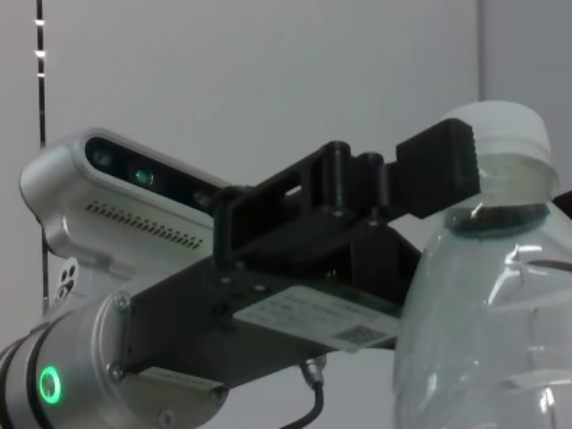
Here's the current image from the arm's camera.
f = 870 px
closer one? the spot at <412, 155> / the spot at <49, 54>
The closer one is the spot at <412, 155>.
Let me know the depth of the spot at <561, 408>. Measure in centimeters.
16.9 cm from the camera.
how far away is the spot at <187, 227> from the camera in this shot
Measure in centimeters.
Around 36.7 cm.
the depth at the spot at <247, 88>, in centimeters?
80.8 cm.
